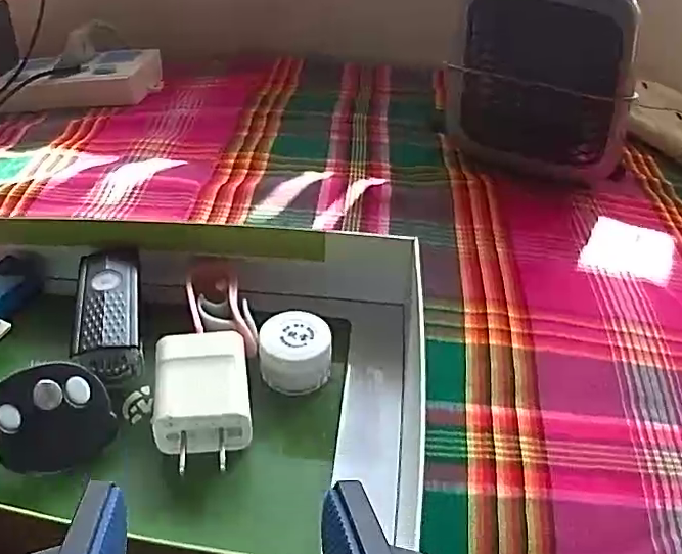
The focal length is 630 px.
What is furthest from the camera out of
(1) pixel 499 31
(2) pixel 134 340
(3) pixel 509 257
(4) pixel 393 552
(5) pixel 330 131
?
(5) pixel 330 131

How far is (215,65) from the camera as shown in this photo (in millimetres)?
544

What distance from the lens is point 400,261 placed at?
26.0 centimetres

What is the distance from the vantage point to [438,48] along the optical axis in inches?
21.30

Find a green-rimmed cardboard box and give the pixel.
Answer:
(412, 372)

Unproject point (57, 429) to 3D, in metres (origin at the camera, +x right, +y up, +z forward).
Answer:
(-0.095, -0.051, 0.193)

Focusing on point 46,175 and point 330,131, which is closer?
point 46,175

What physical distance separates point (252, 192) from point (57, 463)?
0.660 feet

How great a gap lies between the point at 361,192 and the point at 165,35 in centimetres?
33.0

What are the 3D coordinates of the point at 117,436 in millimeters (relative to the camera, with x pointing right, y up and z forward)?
(-79, -57, 210)

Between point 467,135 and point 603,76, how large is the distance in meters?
0.097

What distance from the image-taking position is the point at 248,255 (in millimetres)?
264

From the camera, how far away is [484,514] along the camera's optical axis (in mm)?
196

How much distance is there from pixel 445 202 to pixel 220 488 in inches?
8.63

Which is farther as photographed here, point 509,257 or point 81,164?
point 81,164

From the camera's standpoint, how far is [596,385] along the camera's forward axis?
0.248m

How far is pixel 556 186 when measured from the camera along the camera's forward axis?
1.267 ft

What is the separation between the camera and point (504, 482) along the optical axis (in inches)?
8.14

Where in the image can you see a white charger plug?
(202,393)
